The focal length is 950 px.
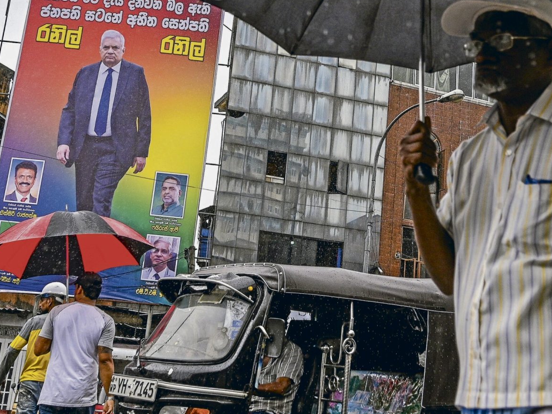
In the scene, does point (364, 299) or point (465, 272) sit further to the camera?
point (364, 299)

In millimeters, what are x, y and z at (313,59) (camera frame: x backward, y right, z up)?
(-35600, 1421, 5505)

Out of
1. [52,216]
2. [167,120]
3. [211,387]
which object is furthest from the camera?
[167,120]

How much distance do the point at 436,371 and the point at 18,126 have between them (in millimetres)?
27927

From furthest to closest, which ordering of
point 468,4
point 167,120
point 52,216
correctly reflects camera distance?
point 167,120
point 52,216
point 468,4

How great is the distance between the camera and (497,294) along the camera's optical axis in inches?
88.3

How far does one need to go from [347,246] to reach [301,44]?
32009 mm

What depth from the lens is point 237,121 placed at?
35.1 meters

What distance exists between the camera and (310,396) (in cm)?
612

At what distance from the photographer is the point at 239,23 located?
114 feet

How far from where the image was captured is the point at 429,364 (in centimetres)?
646

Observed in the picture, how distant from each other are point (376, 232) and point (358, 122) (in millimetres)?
4269

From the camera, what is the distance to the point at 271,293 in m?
5.98

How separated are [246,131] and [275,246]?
4.31 m

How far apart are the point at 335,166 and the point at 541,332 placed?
33.9 meters

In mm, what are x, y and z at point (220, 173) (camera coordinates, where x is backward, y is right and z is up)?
(-34441, -1951, 1216)

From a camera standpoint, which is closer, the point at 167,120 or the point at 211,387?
the point at 211,387

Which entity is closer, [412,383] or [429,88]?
[412,383]

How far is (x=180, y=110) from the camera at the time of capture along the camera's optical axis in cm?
3245

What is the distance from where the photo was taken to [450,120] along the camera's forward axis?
39051mm

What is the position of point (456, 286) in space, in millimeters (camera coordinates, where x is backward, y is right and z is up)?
(-2495, 477, -212)

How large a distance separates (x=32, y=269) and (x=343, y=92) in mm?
26969

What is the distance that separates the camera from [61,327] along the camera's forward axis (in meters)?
7.57
